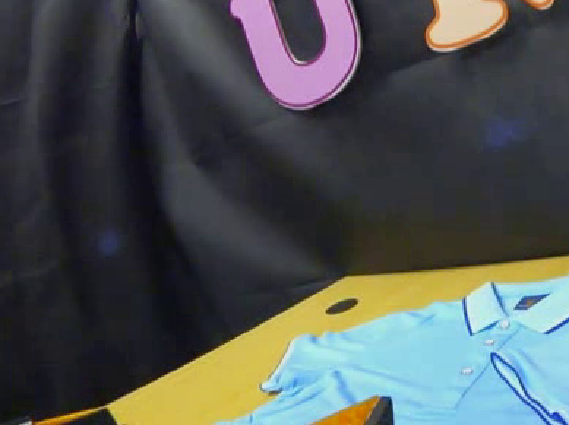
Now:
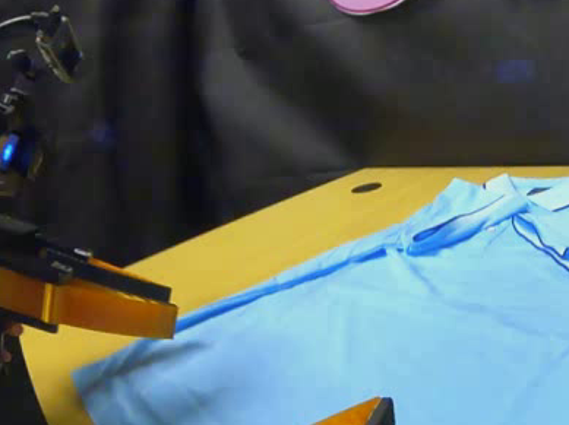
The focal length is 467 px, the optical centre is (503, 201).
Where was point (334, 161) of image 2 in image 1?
[312, 272]
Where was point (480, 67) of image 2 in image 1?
[444, 153]
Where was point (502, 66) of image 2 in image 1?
[468, 148]
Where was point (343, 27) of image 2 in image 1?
[288, 125]
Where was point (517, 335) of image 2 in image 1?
out of view
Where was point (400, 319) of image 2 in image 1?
out of view
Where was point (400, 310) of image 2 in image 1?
out of view
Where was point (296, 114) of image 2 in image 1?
[262, 223]
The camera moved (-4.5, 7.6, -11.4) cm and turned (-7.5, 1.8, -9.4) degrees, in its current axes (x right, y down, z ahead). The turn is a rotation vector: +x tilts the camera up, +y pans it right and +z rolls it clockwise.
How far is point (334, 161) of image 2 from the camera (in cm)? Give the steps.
Same point in image 1: (312, 272)
Lens distortion: too large to triangulate
Depth ≈ 94.0 cm
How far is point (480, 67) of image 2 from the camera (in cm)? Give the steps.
Same point in image 1: (444, 153)
Lens distortion: too large to triangulate
Depth ≈ 75.1 cm
